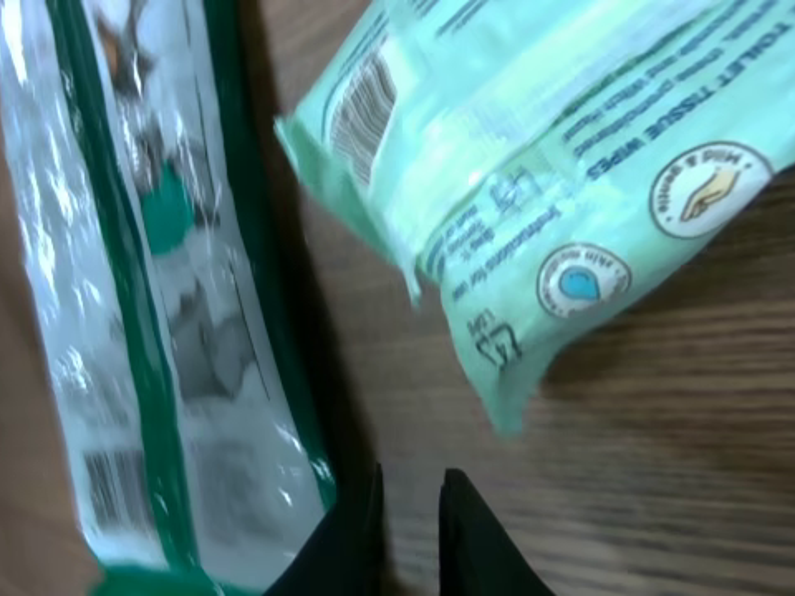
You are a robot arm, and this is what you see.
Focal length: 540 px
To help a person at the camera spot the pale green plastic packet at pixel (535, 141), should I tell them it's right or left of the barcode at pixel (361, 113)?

right

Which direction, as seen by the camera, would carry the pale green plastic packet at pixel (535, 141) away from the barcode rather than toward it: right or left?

right

